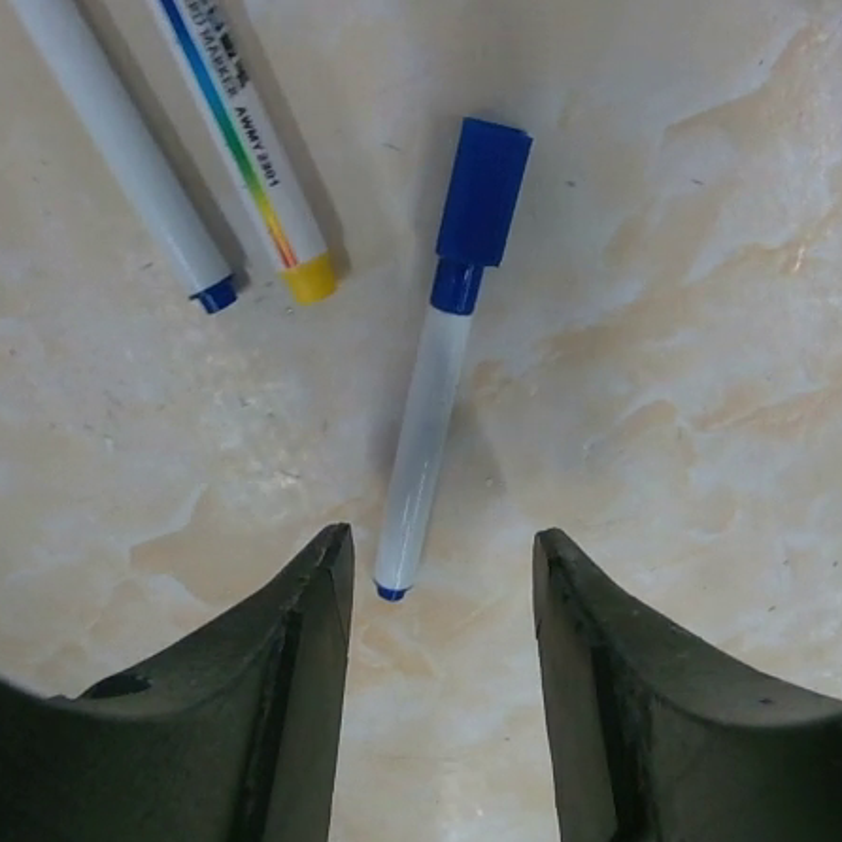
The true length of the blue cap, not its pixel size, is 1.3 in.
To fit around the blue cap, the fingers should spread 0.5 in.
Checking the blue cap against the white marker, the farther from the camera turns out to be the white marker.
